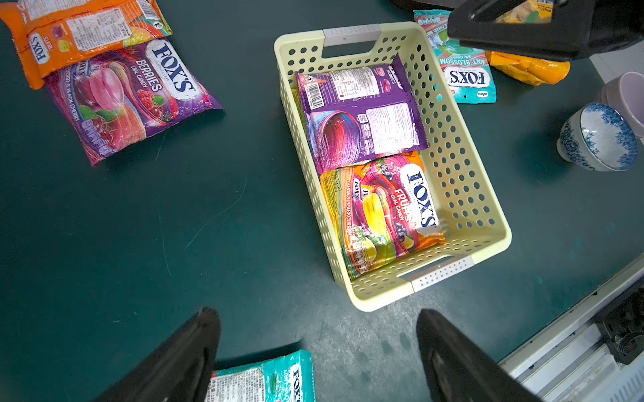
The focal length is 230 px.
**Question:** To grab the orange packet seen at (383, 209), do I steer left or right? Answer in a sentence.
**Answer:** The answer is right.

**Question:** Compute the distance along the gripper's forward axis from the finger tips to the orange packet seen at (383, 209). Tell me briefly.
**Answer:** 196mm.

